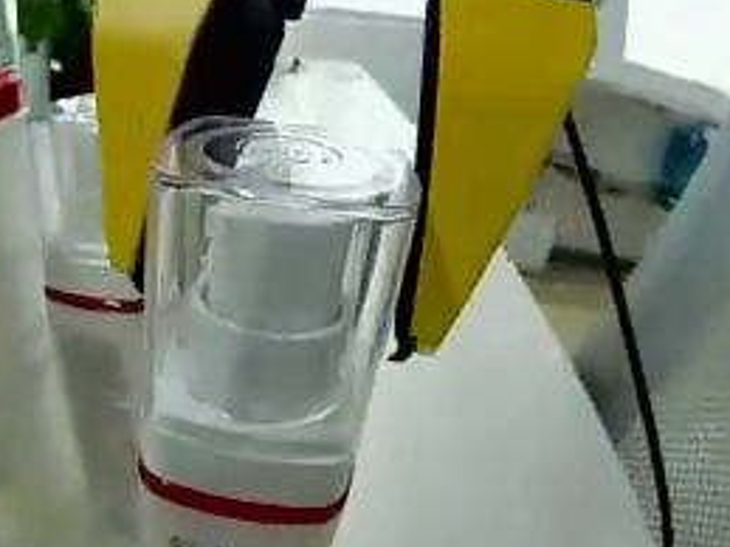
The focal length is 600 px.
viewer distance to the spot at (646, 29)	2.282 m.
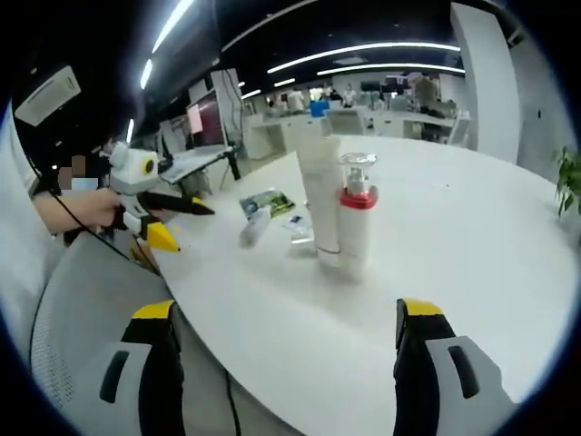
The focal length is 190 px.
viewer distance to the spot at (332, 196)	0.216 m.
